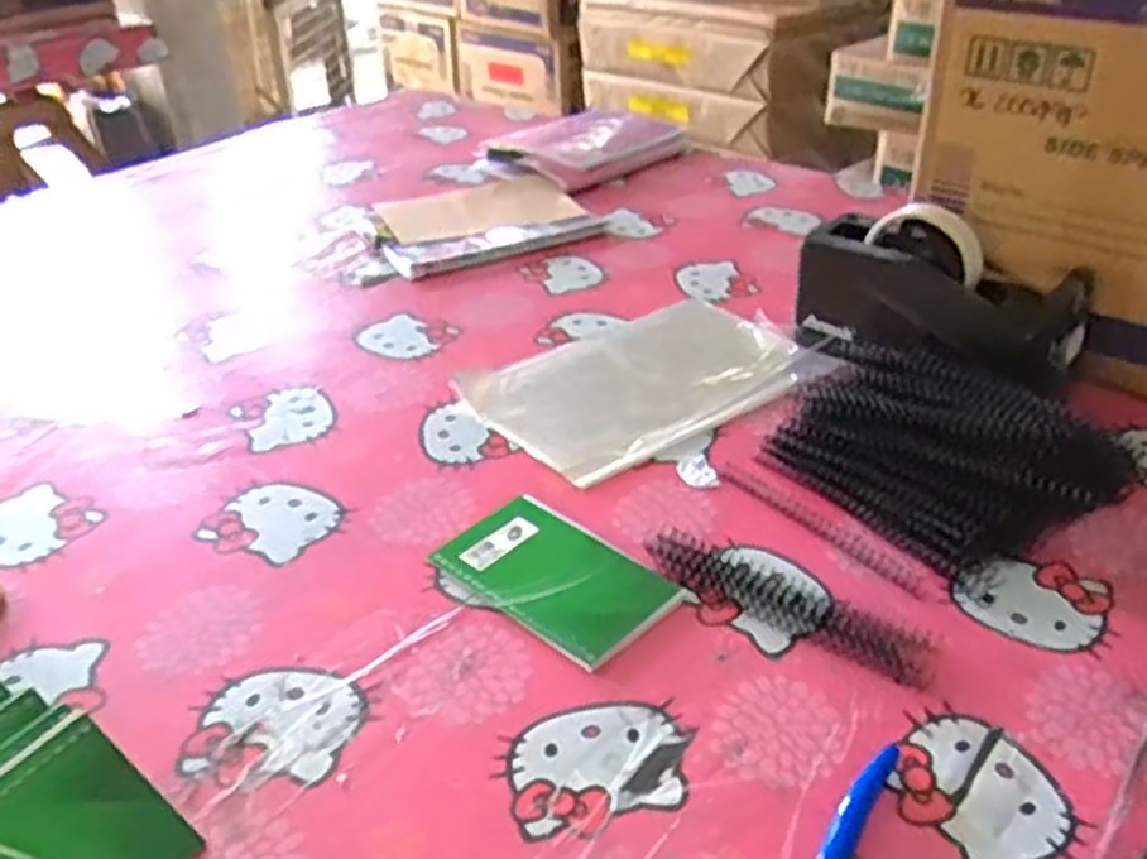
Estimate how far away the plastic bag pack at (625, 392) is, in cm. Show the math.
Endpoints: (456, 390), (839, 365)
Physical span ≈ 29.5 cm
Apparent span = √((839 - 456)² + (390 - 365)²) = 384 px
Focal length ≈ 1000 px
Distance = focal length · physical span / apparent span = 1000 · 29.5 / 384 = 76.8 cm
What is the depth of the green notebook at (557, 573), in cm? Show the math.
Endpoints: (430, 556), (683, 596)
Physical span ≈ 14.9 cm
Apparent span = √((683 - 430)² + (596 - 556)²) = 256 px
Distance = focal length · physical span / apparent span = 1000 · 14.9 / 256 = 58.2 cm
